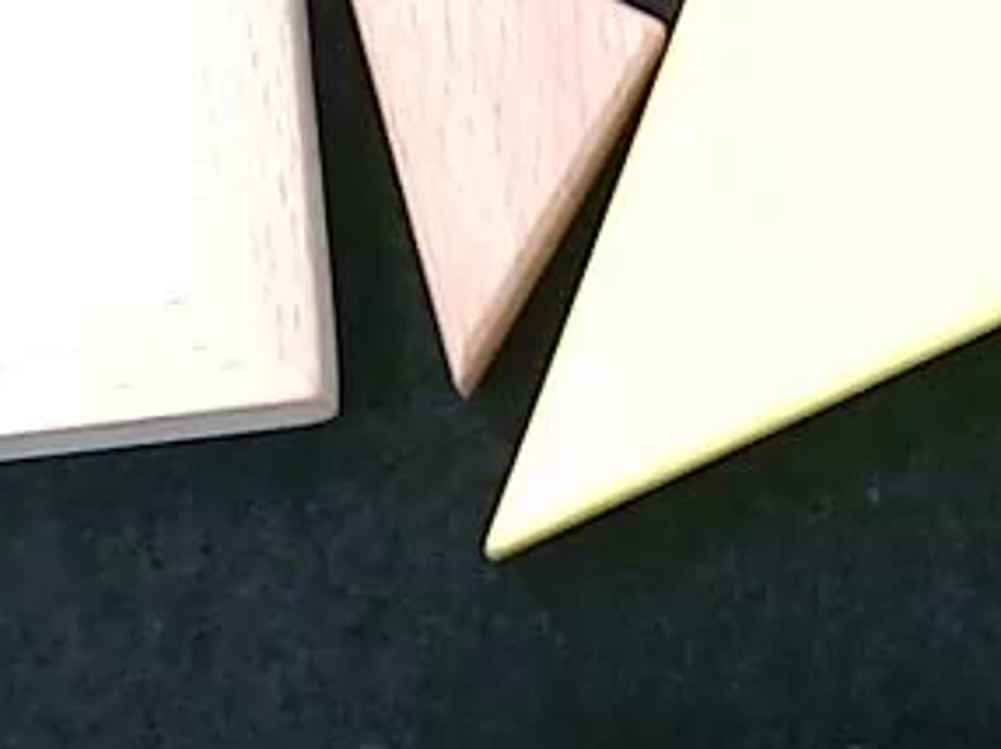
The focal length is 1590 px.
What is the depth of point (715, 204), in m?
0.131
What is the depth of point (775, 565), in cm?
13.3
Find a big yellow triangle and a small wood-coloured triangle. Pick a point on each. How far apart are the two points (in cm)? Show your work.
Big yellow triangle: at (946, 166), depth: about 13.0 cm
Small wood-coloured triangle: at (474, 92), depth: about 13.7 cm
Gap in the image plane: about 3.9 cm
Depth gap = 13.7 - 13.0 = 0.7 cm
Total distance = sqrt(gap in the image plane^2 + depth gap^2) = sqrt(3.9^2 + 0.7^2) = 4.0 cm
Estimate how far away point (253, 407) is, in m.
0.134
